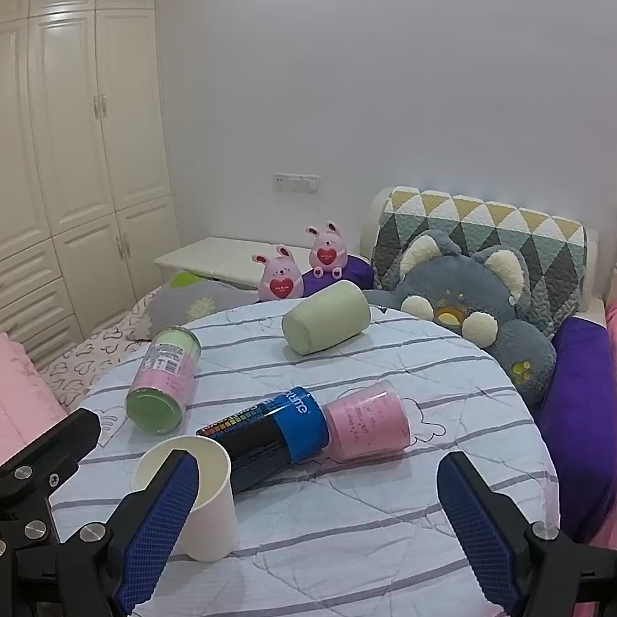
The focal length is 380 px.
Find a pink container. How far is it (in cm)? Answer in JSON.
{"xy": [365, 421], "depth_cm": 31.5}
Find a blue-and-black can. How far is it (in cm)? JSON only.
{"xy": [280, 432], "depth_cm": 30.7}
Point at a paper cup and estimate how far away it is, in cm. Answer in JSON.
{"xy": [209, 534], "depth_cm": 23.1}
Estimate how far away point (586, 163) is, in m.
0.775
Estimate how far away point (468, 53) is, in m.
0.790
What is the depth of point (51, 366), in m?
1.265
